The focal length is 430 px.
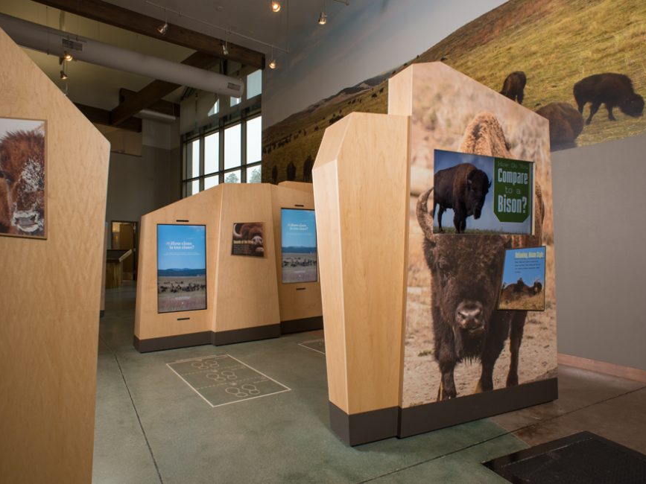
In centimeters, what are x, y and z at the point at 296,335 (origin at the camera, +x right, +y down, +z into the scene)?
(-41, 146, 673)

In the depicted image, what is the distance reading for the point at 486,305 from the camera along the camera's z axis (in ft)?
11.3

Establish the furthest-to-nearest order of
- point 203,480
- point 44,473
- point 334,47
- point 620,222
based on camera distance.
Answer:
1. point 334,47
2. point 620,222
3. point 203,480
4. point 44,473

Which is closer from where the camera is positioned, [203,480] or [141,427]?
[203,480]

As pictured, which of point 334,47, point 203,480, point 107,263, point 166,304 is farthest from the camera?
point 107,263

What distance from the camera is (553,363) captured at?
3.86 meters

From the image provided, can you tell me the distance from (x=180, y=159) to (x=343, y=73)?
10.5 meters

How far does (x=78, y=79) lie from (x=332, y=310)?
1526cm

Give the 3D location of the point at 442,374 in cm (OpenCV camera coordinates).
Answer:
(89, 99, 325)

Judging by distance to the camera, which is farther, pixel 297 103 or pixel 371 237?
pixel 297 103

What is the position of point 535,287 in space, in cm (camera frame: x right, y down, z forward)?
(182, 39, 373)

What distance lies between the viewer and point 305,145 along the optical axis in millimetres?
10797

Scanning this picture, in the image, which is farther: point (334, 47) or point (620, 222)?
point (334, 47)

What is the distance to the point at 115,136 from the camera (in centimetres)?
1763

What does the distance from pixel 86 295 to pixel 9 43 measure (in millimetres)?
1019

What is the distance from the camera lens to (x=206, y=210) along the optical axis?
236 inches

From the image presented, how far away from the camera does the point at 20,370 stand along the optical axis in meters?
1.64

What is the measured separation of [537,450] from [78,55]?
11355mm

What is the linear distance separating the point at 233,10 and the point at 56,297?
1039 centimetres

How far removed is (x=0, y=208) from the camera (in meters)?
1.59

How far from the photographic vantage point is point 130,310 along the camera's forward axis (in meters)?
9.09

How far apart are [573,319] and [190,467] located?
4560 mm

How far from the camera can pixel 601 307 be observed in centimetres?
492
